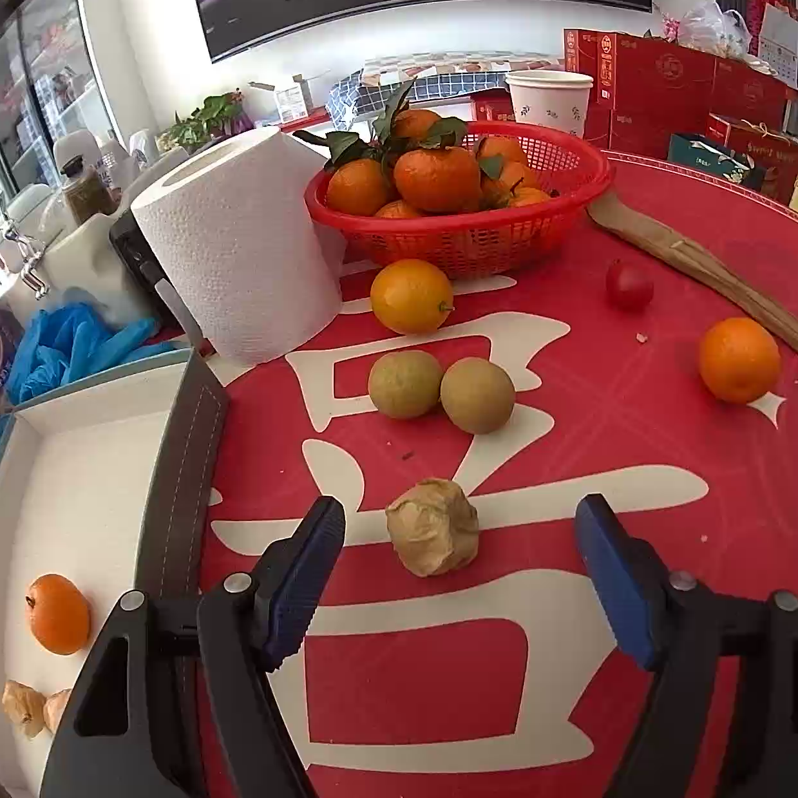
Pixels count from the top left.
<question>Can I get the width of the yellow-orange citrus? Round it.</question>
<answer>approximately 4 cm</answer>
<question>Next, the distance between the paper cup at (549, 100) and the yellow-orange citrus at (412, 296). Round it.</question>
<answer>approximately 22 cm</answer>
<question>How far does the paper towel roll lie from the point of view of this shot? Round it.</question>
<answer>approximately 14 cm</answer>
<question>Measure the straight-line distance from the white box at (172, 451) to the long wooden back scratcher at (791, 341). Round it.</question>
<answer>approximately 29 cm</answer>
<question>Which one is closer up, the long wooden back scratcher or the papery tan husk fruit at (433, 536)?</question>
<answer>the papery tan husk fruit</answer>
